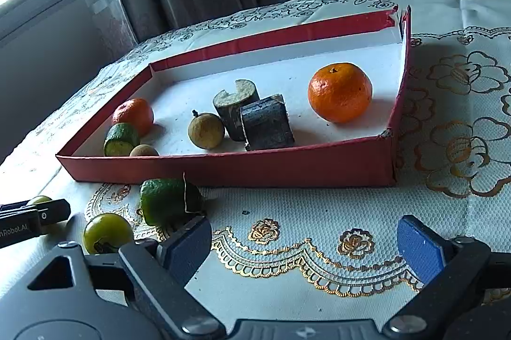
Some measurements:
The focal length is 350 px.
Which way, right or left, would the yellow-green fruit at column 107, row 230 travel in the picture if someone kicked it straight away from the orange at column 340, row 90? Left
Sliding the orange at column 340, row 90 straight sideways in the image until it meets the yellow-green fruit at column 107, row 230, which direction would it travel: right or left? Left
